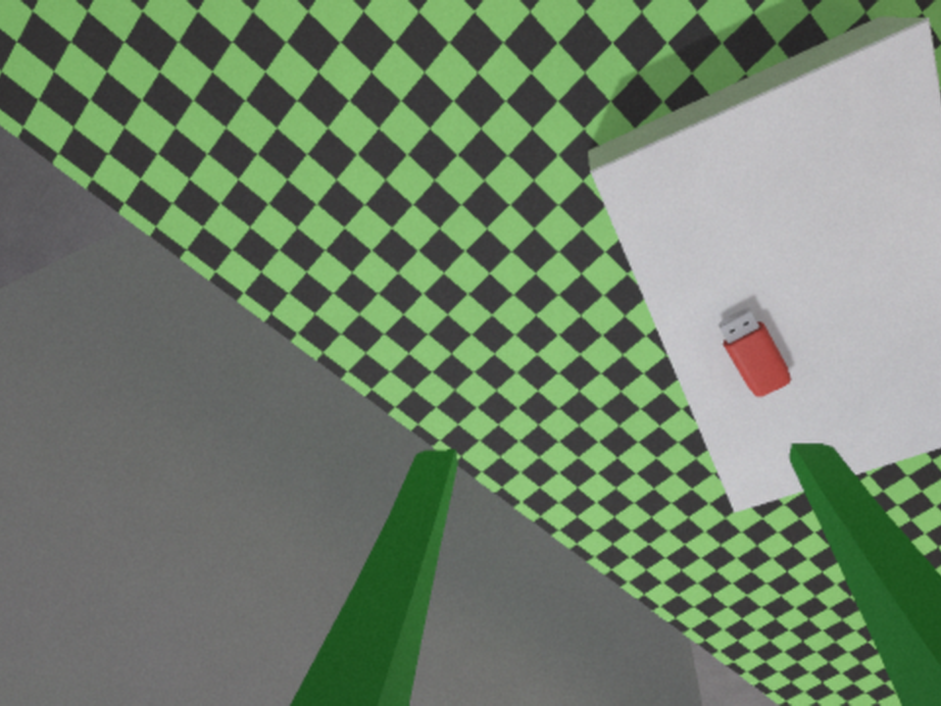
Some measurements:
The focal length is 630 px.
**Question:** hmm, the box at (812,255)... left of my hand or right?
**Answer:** right

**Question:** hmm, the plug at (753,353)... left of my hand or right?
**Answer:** right

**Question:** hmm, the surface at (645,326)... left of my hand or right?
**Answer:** right

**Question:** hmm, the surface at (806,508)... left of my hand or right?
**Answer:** right

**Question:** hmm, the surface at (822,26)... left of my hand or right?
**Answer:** right

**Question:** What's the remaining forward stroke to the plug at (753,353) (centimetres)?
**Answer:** 13.6 centimetres

